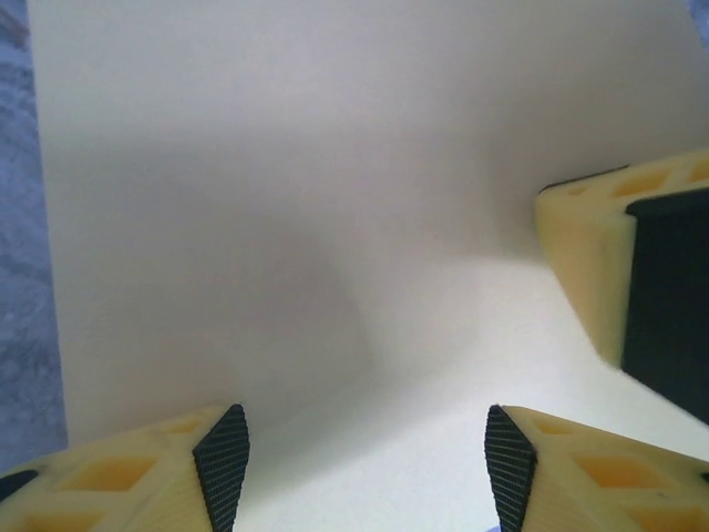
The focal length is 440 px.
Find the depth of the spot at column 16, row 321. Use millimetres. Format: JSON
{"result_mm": 76}

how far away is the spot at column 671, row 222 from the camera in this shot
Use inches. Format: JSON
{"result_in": 2.6}

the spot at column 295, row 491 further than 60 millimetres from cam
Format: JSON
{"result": true}

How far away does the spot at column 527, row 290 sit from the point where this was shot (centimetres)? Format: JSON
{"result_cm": 13.1}

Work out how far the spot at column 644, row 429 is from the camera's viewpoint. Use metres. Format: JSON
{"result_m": 0.165}

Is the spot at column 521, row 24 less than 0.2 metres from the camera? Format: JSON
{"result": true}

